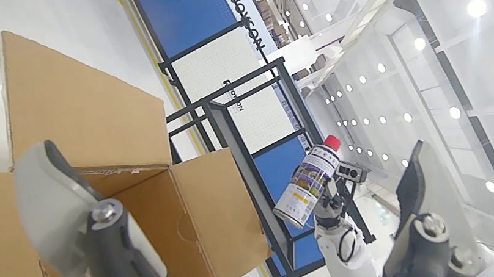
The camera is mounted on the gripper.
For the can, is its width over 42 mm? (Y/N)
Answer:
Y.
I'd like the real length of the can, please. Tell me briefly.
Answer:
The maximum extent of the can is roughly 198 mm.
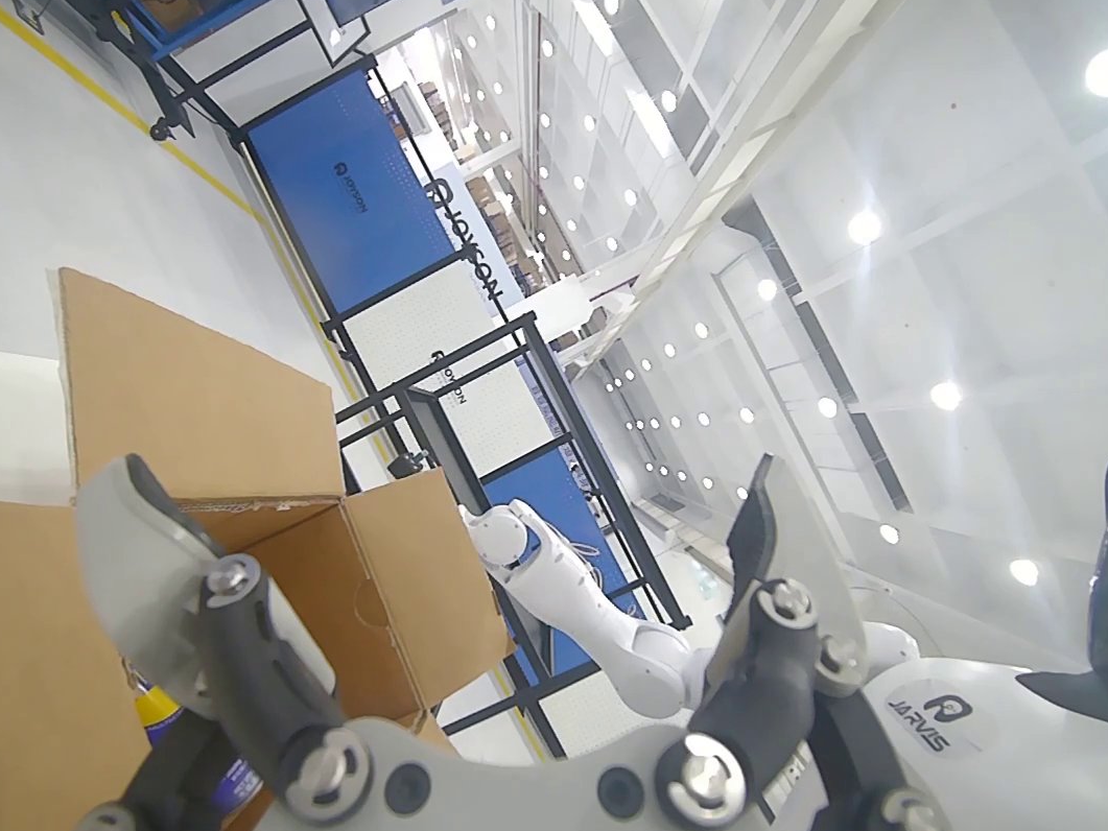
For the white label near 933,710, is its width over 50 mm? (Y/N)
Answer:
Y.
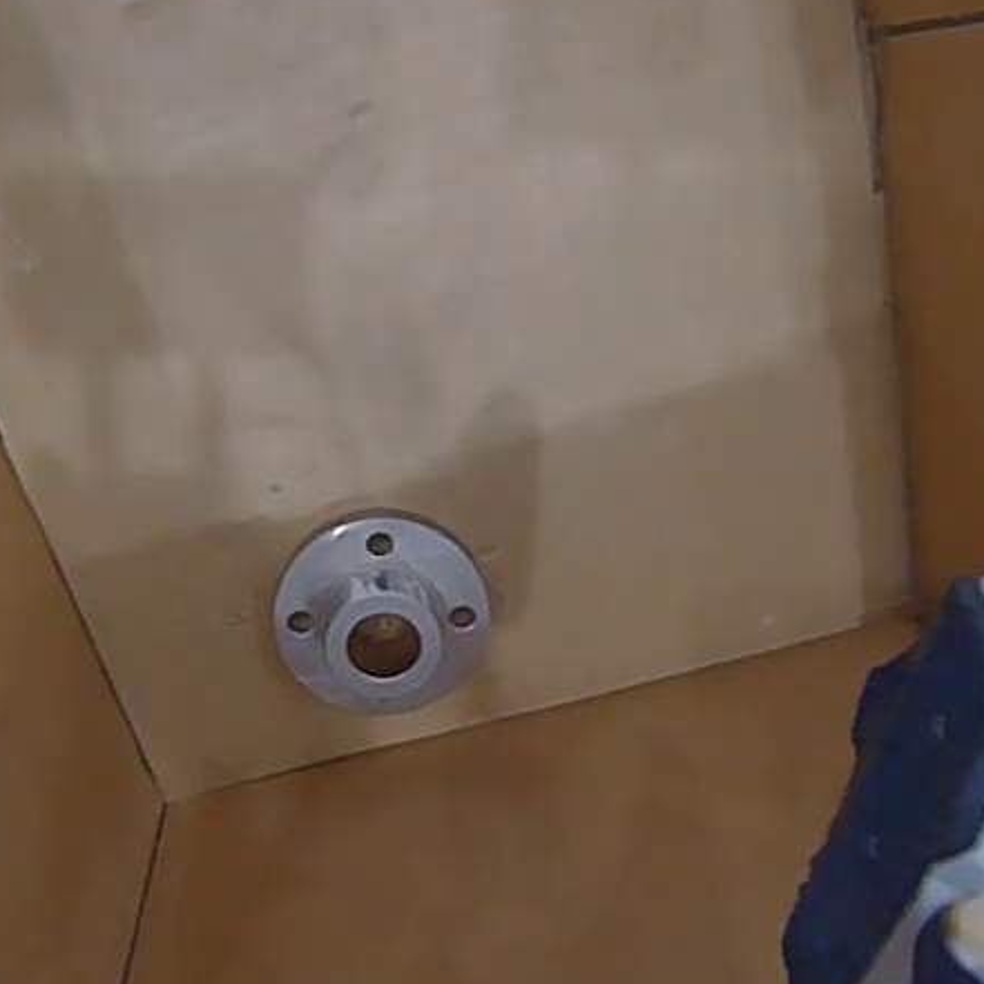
For the small metal flange near 382,603, is its width over 20 mm? (Y/N)
Answer:
Y.
